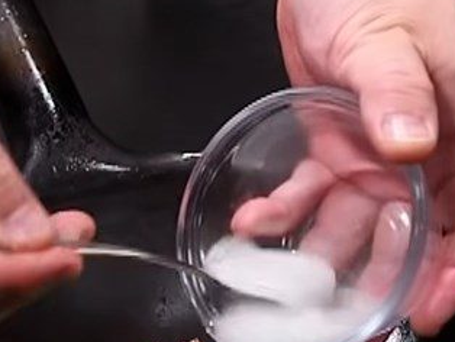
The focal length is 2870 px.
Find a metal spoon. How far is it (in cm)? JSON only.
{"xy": [163, 263], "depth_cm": 91.4}
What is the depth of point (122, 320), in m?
1.03
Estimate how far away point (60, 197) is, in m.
1.00
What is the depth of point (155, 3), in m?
1.31
